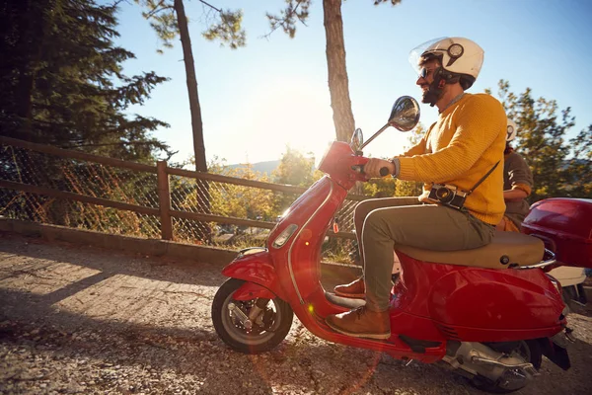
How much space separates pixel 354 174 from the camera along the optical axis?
6.01 feet

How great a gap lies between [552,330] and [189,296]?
2812 millimetres

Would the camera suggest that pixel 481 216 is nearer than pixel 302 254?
Yes

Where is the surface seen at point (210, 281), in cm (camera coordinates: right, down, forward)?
(-100, 98, 344)

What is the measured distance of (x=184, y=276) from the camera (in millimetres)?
3520

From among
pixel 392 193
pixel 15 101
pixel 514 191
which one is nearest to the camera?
pixel 514 191

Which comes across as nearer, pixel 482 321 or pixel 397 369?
pixel 482 321

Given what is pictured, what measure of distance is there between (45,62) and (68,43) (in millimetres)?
961

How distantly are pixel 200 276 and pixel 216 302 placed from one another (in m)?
1.73

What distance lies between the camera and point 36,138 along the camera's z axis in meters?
9.16

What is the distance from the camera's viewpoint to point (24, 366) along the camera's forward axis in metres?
1.67

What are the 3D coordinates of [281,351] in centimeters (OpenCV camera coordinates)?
(-10, 111, 212)

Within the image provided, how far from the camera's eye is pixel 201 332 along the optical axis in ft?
7.47

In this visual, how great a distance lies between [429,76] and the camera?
6.22 ft

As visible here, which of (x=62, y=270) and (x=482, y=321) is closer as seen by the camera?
(x=482, y=321)

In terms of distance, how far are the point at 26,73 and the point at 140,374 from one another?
11925 millimetres

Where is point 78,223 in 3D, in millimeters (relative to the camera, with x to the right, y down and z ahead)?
(-3977, 478, 5391)

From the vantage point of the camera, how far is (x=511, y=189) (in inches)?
120

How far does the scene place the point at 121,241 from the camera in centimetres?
430

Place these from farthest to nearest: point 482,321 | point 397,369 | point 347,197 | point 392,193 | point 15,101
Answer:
point 392,193
point 15,101
point 347,197
point 397,369
point 482,321

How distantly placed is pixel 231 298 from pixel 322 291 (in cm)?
62

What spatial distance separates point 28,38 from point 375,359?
512 inches

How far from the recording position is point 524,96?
7.77m
